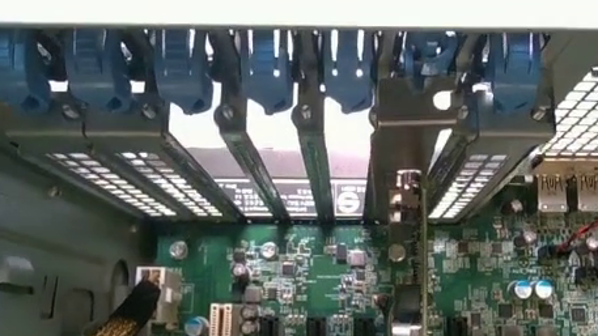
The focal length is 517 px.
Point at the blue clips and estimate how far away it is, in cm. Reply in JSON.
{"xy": [266, 69], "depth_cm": 12.1}
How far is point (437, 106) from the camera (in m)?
0.134
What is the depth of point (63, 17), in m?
0.093
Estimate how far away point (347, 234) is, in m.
0.239
